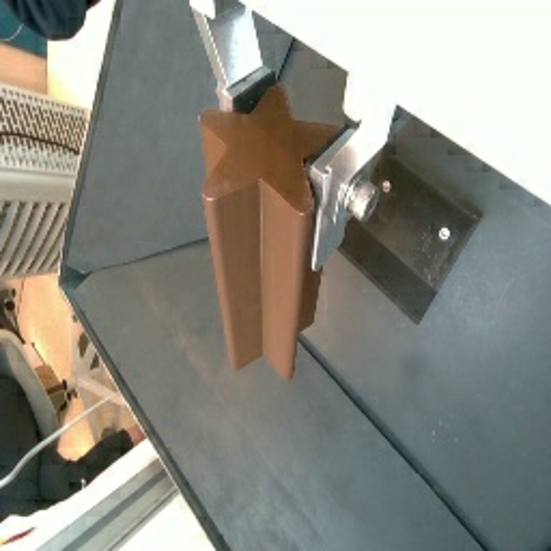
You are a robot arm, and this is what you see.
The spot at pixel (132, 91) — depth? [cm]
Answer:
45 cm.
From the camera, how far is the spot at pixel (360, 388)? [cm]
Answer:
44 cm.
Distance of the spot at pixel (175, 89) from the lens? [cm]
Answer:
45 cm.
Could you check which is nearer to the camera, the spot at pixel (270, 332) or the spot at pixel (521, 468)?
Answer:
The spot at pixel (270, 332).
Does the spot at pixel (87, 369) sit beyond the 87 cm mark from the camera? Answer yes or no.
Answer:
Yes.
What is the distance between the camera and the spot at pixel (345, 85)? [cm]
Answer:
42 cm.
